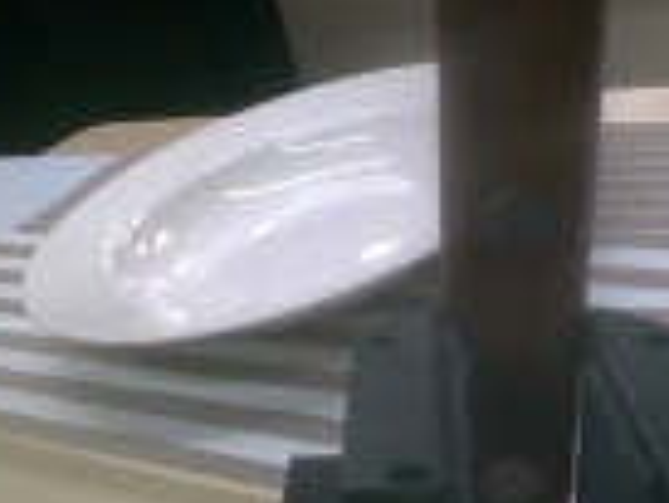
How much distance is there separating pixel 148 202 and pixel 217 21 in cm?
106.0

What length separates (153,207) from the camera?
464 mm

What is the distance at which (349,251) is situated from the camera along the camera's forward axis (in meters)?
0.41

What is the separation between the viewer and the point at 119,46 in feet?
4.82

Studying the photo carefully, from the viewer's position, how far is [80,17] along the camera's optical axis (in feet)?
4.80

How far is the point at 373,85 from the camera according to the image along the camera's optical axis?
48.1cm

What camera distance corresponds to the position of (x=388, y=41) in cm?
178.1

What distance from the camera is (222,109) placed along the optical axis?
1.52m

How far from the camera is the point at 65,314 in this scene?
37.8 centimetres

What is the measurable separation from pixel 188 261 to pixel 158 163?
68mm

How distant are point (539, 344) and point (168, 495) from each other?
233mm

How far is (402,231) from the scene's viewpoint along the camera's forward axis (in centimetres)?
40.4

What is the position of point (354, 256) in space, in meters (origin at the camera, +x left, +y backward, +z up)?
(-0.008, -0.404, -0.002)

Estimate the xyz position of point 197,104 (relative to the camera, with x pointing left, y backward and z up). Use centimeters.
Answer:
(18.5, -151.4, 20.0)

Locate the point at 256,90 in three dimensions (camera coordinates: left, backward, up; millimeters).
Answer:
(104, -1515, 222)
